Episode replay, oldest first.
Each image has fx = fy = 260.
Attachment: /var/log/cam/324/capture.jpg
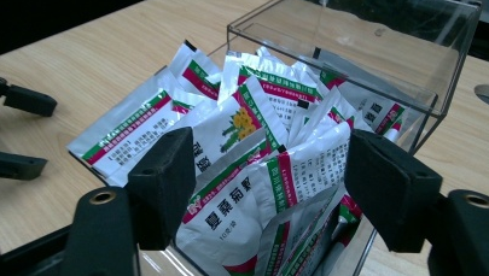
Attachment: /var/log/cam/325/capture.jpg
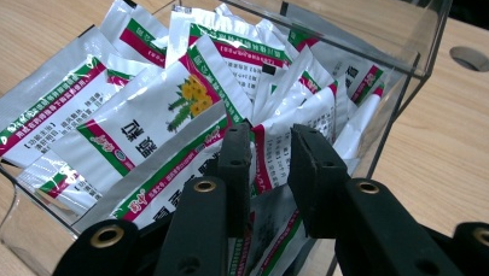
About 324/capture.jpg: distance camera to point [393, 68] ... 32 centimetres
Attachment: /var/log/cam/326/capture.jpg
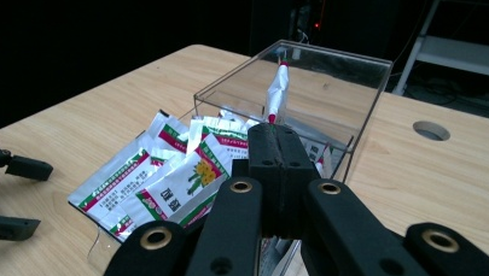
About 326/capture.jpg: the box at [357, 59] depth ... 33 centimetres
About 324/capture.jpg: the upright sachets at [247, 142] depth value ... 13 centimetres
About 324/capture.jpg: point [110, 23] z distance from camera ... 42 centimetres
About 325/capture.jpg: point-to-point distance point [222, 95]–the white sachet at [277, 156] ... 5 centimetres
